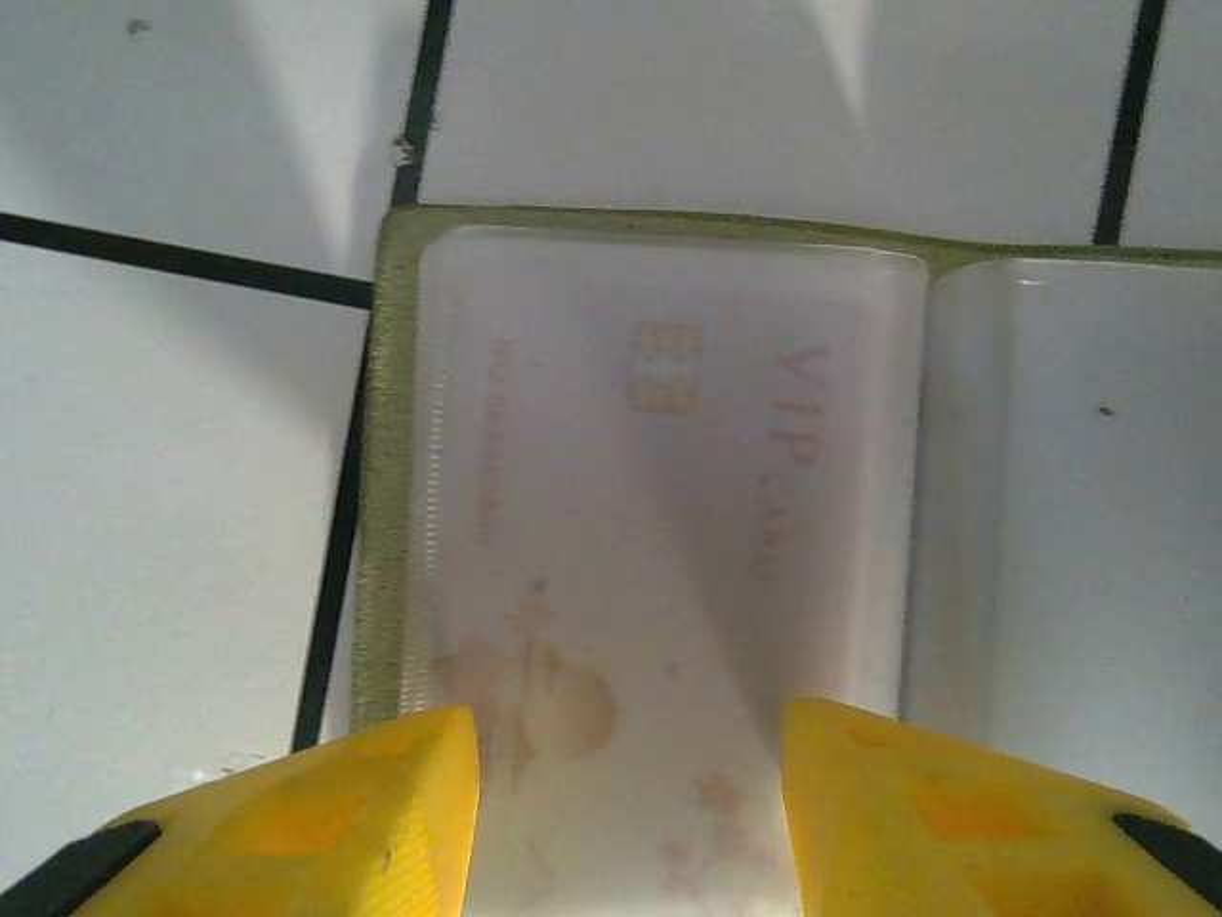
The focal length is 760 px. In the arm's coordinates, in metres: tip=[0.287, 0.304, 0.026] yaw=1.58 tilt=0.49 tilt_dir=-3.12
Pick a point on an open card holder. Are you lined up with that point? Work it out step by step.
Open card holder: at (392, 478)
Going straight down, the gripper lands at: (627, 730)
Gap right in the picture ≈ -0.032 m
Gap up in the picture ≈ 0.033 m
Picture right, in the arm's axes = (cos(yaw), sin(yaw)) = (cos(1.58), sin(1.58)) = (-0.009, 1.000)
Picture up, in the arm's axes = (-sin(yaw), cos(yaw)) = (-1.000, -0.009)
Move = gap right × picture right + gap up × picture up = -0.032 × (-0.009, 1.000) + 0.033 × (-1.000, -0.009) = (-0.033, -0.032) m
Goal = tip + move = (0.287, 0.304) + (-0.033, -0.032) = (0.254, 0.272) m
Length of the move = √((-0.033)² + (-0.032)²) = 0.046 m
Lined up (within 0.02 m)? 0.046 ≥ 0.02, so no
